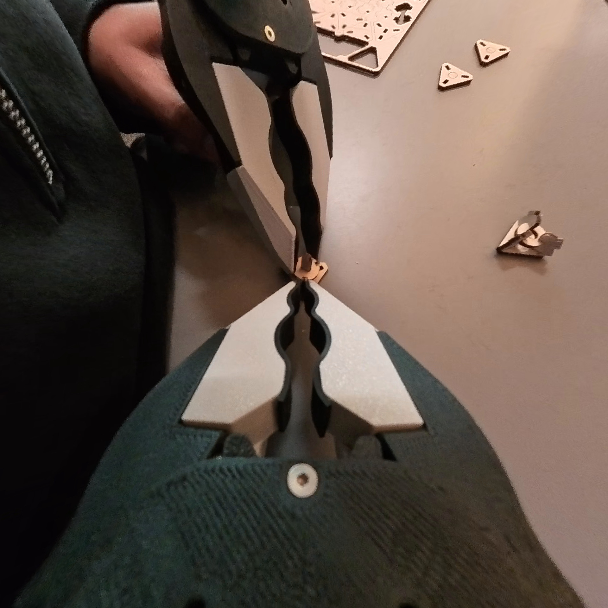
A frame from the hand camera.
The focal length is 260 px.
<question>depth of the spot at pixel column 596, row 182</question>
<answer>Maybe 0.186 m.</answer>
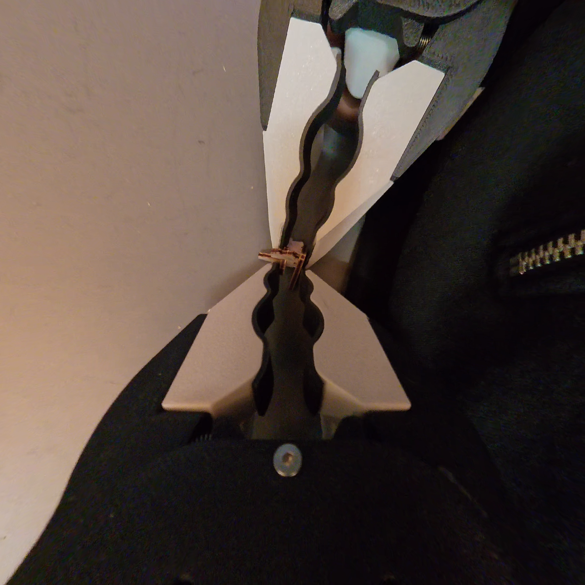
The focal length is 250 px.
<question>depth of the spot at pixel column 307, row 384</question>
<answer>Maybe 0.079 m.</answer>
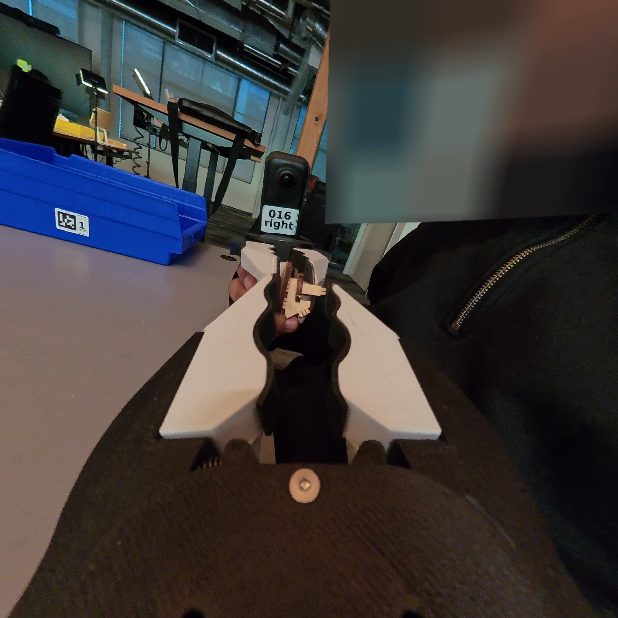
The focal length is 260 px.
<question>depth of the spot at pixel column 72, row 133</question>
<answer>Maybe 2.859 m.</answer>
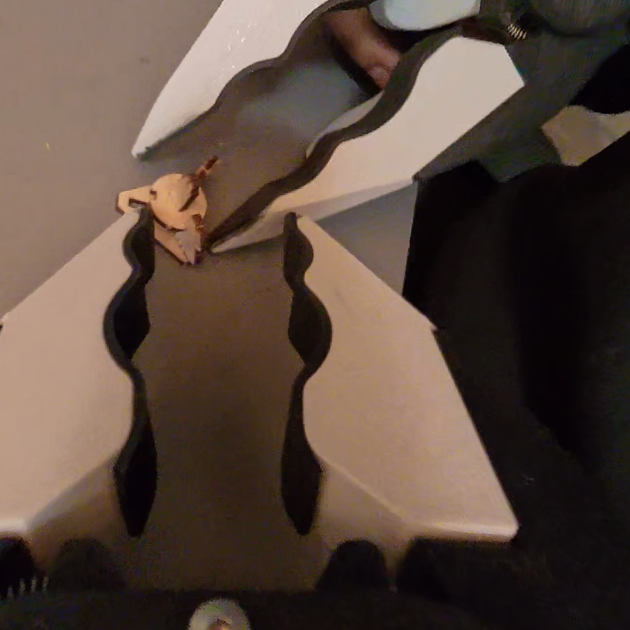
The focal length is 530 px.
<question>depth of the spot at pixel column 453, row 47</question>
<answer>Maybe 0.150 m.</answer>
